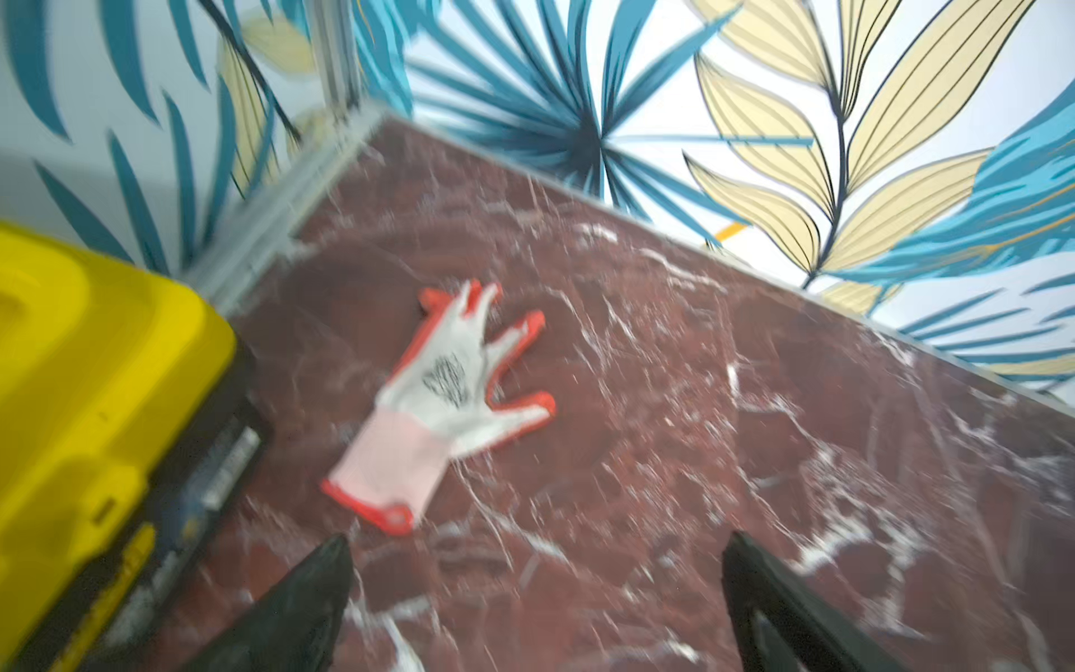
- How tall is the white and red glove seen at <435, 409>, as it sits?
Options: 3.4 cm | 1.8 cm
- 3.4 cm
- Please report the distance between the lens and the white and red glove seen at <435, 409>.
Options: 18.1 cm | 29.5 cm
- 29.5 cm
